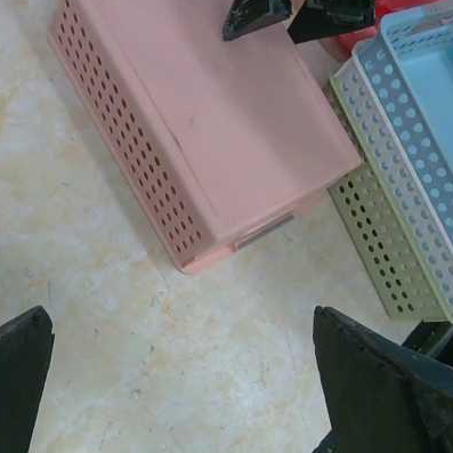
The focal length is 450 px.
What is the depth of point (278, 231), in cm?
49.0
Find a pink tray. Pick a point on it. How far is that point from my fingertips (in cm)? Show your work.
Where the fingertips would meet: at (183, 319), depth ≈ 14.9 cm
Pink tray: at (226, 138), depth ≈ 39.1 cm
Forward = object depth - fingertip depth = 39.1 - 14.9 = 24.2 cm
Right of the fingertips ≈ 3.9 cm
Down from the fingertips ≈ -12.7 cm
Total distance = sqrt(forward^2 + right^2 + down^2) = sqrt(24.2^2 + 3.9^2 + (-12.7)^2) = 27.6 cm
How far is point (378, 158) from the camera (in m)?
0.442
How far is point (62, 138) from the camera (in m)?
0.431
